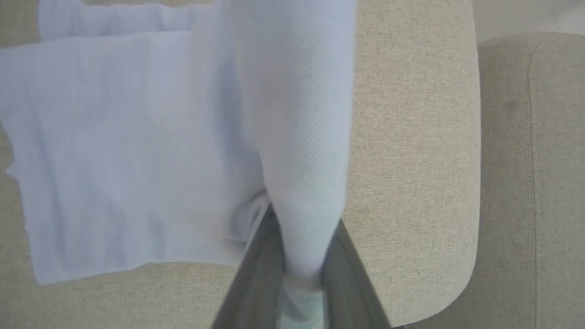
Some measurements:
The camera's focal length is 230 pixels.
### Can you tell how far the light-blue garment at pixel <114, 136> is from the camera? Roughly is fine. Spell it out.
Sixteen centimetres.

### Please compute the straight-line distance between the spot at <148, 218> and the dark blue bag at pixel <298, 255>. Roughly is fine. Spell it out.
Dark blue bag not found.

